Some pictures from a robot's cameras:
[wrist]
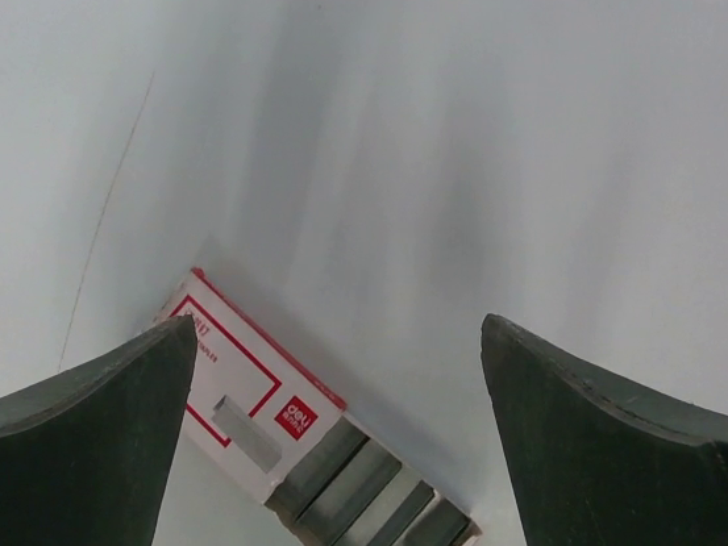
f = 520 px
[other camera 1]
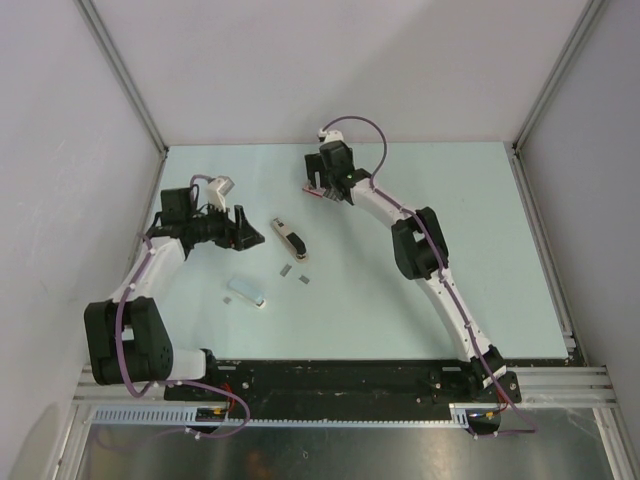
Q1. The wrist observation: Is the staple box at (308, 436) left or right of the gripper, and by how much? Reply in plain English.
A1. For the staple box at (308, 436): 0.009 m to the left.

